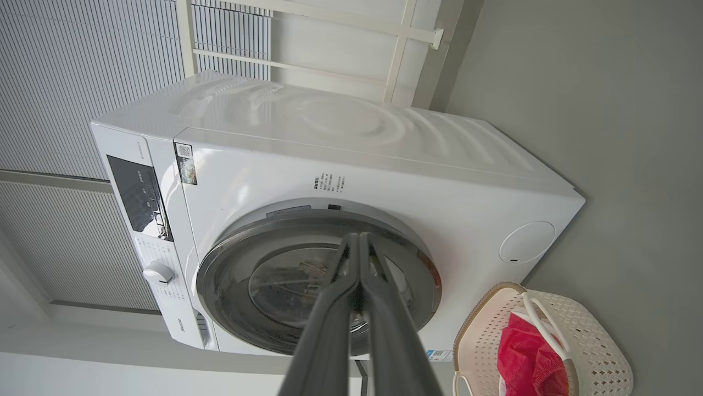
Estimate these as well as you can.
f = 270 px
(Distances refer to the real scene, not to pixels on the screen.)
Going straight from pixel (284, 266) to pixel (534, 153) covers 62.2 centimetres.
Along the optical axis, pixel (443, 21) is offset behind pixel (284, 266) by 50.9 centimetres.
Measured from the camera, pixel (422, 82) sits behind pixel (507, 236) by 69.7 centimetres.
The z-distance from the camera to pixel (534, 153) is 62.3 centimetres.
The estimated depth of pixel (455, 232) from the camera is 49.4 centimetres.
